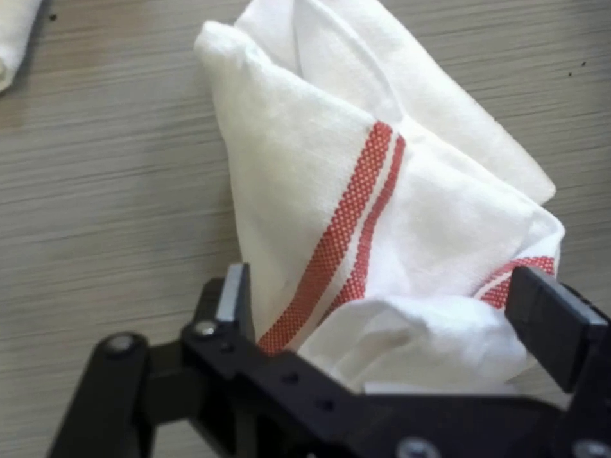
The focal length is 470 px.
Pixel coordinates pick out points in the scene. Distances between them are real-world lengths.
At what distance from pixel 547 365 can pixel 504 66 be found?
12.1 centimetres

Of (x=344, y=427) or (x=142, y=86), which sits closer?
(x=344, y=427)

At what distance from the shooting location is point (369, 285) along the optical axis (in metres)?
0.163

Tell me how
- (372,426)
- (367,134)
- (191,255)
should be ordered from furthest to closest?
1. (191,255)
2. (367,134)
3. (372,426)

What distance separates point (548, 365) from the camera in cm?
14.0

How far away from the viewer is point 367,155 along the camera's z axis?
15.3 centimetres

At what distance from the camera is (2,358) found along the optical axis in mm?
218

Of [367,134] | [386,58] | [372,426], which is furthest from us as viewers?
[386,58]

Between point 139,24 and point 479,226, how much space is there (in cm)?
15.1

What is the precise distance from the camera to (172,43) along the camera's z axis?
186 mm

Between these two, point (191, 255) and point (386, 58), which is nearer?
point (386, 58)

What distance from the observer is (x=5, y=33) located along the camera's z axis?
0.576ft

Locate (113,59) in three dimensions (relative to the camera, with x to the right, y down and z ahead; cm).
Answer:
(-7.7, -6.8, 18.7)

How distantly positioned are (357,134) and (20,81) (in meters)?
0.140

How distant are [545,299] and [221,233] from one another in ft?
0.421

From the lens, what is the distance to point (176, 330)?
220 millimetres

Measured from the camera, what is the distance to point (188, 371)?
10.9 cm

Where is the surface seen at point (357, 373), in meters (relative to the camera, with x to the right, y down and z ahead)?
(0.017, 0.048, 0.158)

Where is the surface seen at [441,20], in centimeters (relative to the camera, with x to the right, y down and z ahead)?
(5.4, -8.3, 19.0)

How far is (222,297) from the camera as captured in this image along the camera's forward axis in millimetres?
132

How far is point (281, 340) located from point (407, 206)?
65mm

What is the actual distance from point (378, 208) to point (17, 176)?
0.502ft

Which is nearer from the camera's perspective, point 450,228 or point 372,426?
point 372,426
